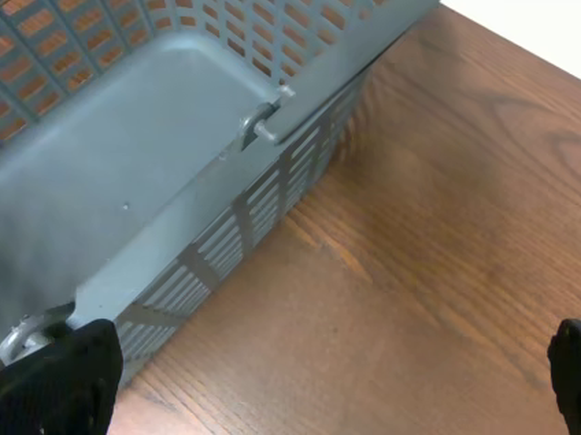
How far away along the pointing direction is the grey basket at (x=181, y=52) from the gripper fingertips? Roughly 41.4 cm
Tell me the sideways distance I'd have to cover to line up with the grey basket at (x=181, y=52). Left by 16.0 cm
